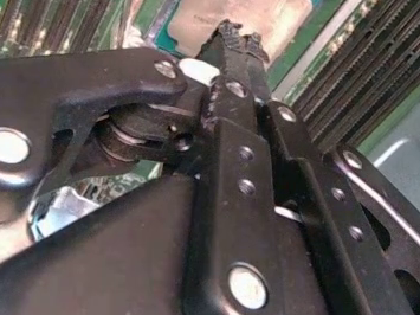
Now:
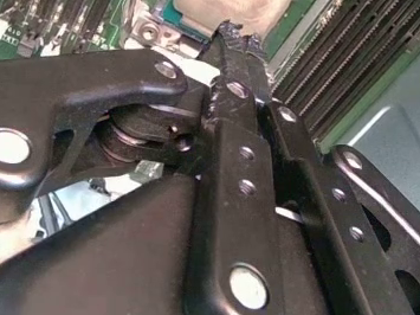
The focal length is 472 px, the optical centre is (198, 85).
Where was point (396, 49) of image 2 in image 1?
[415, 78]
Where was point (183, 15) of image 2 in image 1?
[179, 43]
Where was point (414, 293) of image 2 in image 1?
on the gripper
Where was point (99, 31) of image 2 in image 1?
hidden
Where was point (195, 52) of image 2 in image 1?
hidden
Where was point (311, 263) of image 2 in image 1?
on the gripper
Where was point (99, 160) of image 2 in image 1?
on the gripper
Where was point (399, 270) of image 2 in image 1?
on the gripper
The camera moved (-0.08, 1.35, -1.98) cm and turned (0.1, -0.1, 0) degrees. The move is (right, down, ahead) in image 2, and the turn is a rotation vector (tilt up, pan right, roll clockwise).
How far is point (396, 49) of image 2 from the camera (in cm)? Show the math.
Match in image 1: (415, 78)
Lens distortion: small
With the camera's turn undone = (415, 78) rotated by (-0.1, 0.1, 0) degrees = (416, 79)
Disparity in y = 79 − 49 = 30 px
Pixels from centre = 79 − 85 = -6 px
Depth = (focal length × move down − pixels from centre × move ahead) / disparity = (472 × 1.35 − (-6) × (-1.98)) / 30 = (637.2 − 11.88) / 30 = 625.32 / 30 = 20.8 cm
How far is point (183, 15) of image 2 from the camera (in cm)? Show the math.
Match in image 1: (179, 43)
Lens distortion: small
With the camera's turn undone = (179, 43) rotated by (-0.1, 0.1, 0) degrees = (180, 44)
Disparity in y = 44 − 15 = 29 px
Pixels from centre = 44 − 85 = -41 px
Depth = (focal length × move down − pixels from centre × move ahead) / disparity = (472 × 1.35 − (-41) × (-1.98)) / 29 = (637.2 − 81.18) / 29 = 556.02 / 29 = 19.2 cm
